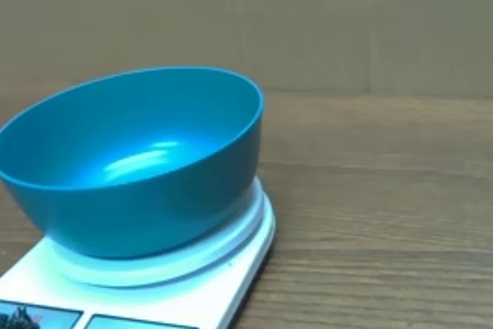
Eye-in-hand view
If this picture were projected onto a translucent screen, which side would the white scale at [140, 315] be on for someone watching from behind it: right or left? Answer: Right
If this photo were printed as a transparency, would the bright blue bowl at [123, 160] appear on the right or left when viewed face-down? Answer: Right
